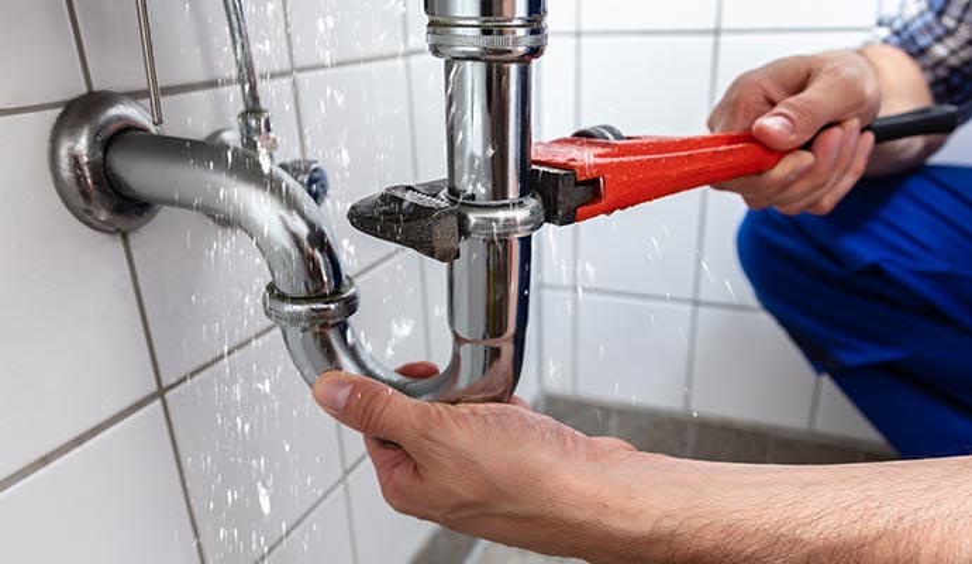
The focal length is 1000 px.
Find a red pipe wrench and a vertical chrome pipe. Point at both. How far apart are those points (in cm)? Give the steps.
Red pipe wrench: at (668, 164), depth ~ 45.2 cm
Vertical chrome pipe: at (488, 130), depth ~ 37.9 cm
Offset in the image plane ~ 8.2 cm
Depth offset = 45.2 - 37.9 = 7.3 cm
Straight-line distance = sqrt(offset in the image plane**2 + depth offset**2) = sqrt(8.2**2 + 7.3**2) = 11.0 cm
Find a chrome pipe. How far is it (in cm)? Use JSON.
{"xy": [299, 262], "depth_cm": 40.2}
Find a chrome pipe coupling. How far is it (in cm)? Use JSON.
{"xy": [312, 308], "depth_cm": 41.1}
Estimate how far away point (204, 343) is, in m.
0.47
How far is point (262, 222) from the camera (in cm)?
39.5
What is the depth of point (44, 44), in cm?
37.6
